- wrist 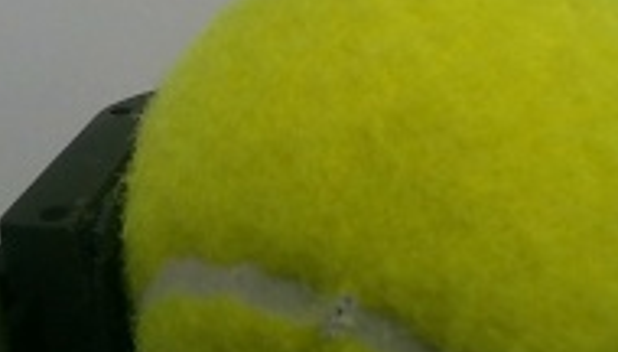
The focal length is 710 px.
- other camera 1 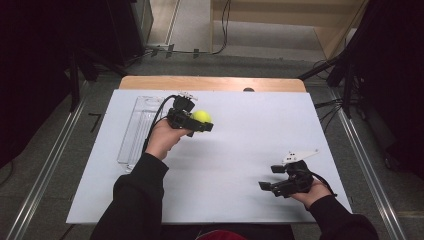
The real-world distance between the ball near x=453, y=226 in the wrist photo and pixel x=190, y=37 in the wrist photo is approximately 17.5 centimeters.
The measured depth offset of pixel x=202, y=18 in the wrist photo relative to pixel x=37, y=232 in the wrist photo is 14.4 centimeters.
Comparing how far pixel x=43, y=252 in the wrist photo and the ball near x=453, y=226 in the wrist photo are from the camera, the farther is pixel x=43, y=252 in the wrist photo.
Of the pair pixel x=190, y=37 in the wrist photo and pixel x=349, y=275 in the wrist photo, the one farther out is pixel x=190, y=37 in the wrist photo.
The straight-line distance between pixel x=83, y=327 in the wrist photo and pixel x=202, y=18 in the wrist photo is 15.5 centimeters.
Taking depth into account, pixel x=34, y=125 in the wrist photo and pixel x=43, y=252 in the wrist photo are 13.2 centimeters apart.
